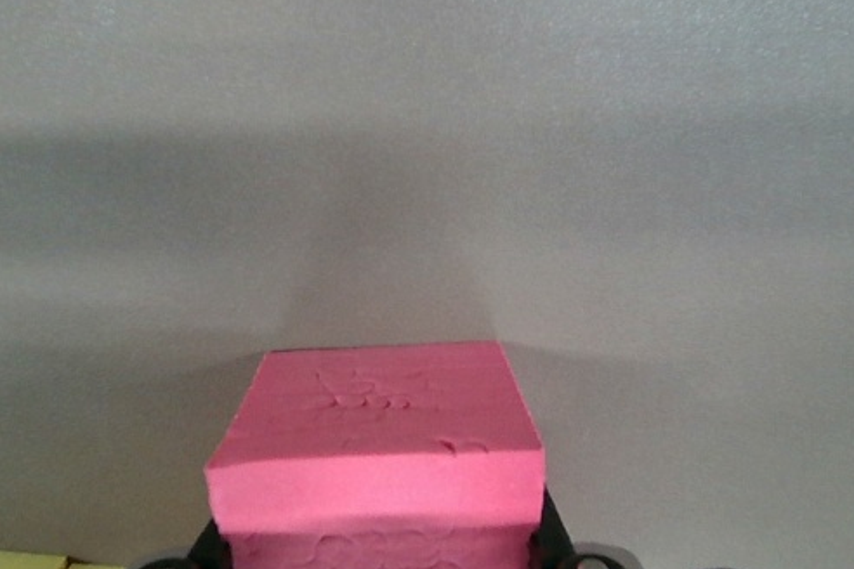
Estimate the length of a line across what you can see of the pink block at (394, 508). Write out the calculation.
Actual size ~ 6.1 cm
Edges: (213, 514), (541, 504)
Size in pixels = sqrt((541 - 213)**2 + (514 - 504)**2) = 328 px
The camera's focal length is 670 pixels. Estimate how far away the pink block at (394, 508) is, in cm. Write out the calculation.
Distance from the camera = focal length * actual size / size in pixels = 670 * 6.1 / 328 = 12.5 cm
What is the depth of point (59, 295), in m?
0.171
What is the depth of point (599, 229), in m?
0.169
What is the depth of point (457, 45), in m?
0.156
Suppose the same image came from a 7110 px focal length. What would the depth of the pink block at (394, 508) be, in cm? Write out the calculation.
Distance from the camera = focal length * actual size / size in pixels = 7110 * 6.1 / 328 = 132.2 cm
